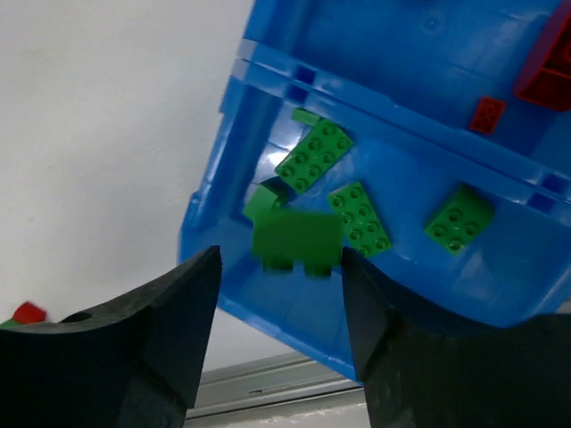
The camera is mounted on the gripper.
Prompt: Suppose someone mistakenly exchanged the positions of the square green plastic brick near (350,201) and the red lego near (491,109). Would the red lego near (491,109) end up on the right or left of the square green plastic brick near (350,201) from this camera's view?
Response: left

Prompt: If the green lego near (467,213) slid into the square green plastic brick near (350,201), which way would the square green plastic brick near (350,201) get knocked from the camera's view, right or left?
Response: left

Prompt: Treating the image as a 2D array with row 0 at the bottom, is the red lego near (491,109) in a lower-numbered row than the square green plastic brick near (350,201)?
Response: no

